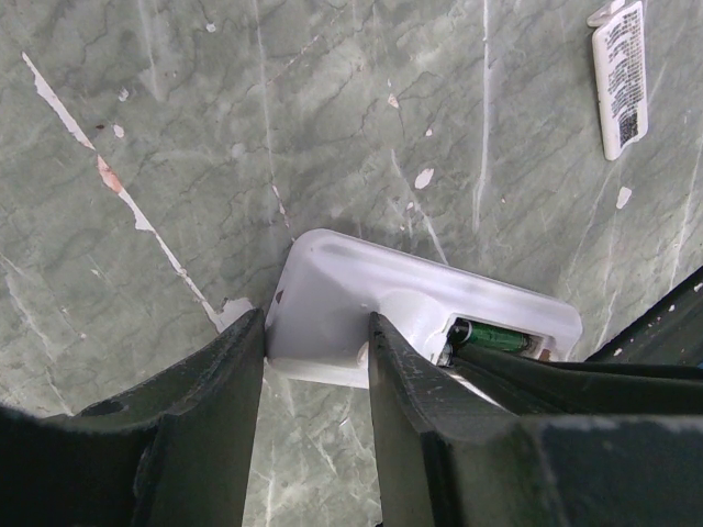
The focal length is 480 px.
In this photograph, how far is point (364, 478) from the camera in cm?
20.0

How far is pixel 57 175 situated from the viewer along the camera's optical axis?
118 mm

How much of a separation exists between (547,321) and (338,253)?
0.09 meters

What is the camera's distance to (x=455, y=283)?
162mm

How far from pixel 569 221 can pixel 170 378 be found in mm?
174

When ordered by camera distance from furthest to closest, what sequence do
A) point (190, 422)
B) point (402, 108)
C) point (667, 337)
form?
point (667, 337)
point (402, 108)
point (190, 422)

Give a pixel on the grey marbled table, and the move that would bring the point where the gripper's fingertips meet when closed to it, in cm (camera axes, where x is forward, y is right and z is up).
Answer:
(36, 164), offset (-3.3, -6.8, 4.3)

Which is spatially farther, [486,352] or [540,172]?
[540,172]

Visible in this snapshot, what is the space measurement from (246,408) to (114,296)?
0.175 feet

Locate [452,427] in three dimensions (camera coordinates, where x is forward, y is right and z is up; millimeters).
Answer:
(65, 14, -23)

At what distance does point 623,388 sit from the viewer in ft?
0.39

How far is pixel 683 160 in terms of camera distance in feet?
0.73

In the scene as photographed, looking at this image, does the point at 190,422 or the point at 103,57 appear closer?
the point at 190,422

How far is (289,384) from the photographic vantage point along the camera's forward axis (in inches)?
6.66

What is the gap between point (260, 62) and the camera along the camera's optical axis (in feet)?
0.43

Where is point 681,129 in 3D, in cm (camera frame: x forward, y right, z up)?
(21.5, 14.7, 6.0)

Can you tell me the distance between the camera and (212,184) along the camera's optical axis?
13.6 cm
